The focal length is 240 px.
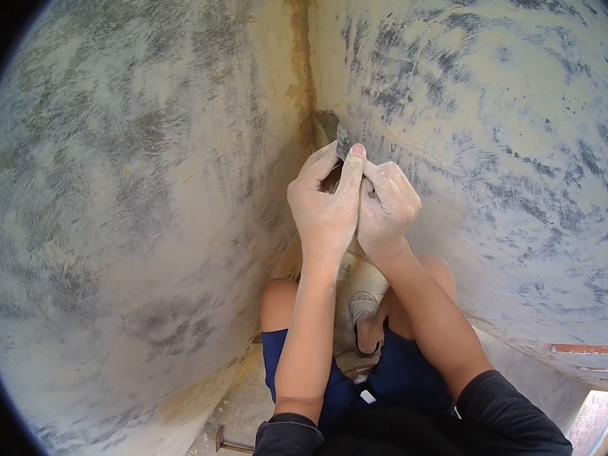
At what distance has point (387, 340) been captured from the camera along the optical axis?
40.5 centimetres

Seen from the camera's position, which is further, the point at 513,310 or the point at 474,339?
the point at 513,310

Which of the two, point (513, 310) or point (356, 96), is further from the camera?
point (513, 310)

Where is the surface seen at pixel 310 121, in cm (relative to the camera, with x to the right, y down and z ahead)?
(0.7, -14.5, 29.7)

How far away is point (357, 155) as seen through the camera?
0.767ft

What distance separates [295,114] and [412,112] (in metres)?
0.14

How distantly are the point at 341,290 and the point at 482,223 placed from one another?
2.293 feet

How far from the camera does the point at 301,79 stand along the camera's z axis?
0.727 feet

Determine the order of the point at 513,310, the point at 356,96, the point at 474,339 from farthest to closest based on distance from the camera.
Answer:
the point at 513,310 → the point at 474,339 → the point at 356,96

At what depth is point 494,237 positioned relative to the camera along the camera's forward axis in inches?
10.27

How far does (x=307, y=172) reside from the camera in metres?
0.24

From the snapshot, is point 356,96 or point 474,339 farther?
point 474,339

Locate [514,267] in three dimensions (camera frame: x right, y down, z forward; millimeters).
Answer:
(362, 69, 277)

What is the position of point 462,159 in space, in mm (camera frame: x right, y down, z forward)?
(167, -75, 199)

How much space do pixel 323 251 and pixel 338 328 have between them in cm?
73.7

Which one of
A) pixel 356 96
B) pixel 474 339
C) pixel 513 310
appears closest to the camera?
pixel 356 96

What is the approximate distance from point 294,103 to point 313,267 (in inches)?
7.35

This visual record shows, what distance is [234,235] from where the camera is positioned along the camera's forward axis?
0.980 ft

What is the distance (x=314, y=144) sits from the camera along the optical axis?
13.66 inches

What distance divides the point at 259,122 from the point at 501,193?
27.8 cm

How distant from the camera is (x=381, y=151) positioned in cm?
27.9

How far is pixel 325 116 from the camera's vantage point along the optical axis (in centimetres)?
27.8

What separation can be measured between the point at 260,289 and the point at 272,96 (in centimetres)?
41.7
